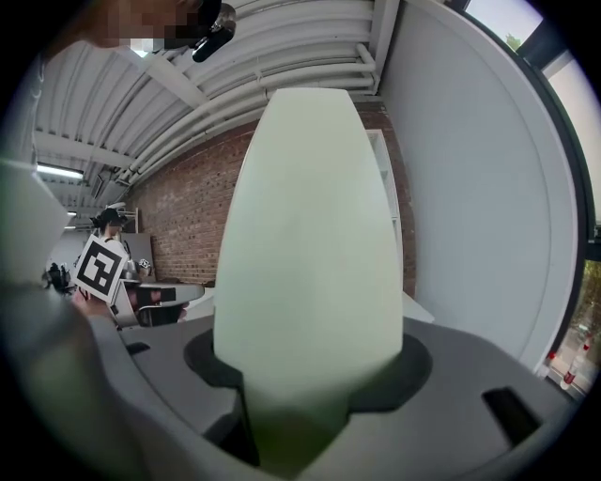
Measured from the camera, the board at (310, 245) is 2 inches away.
Measured from the camera, the farther of the spot at (210, 204) and the spot at (237, 285) is the spot at (210, 204).
Of the spot at (417, 290) and the spot at (247, 357), the camera is farther from the spot at (417, 290).
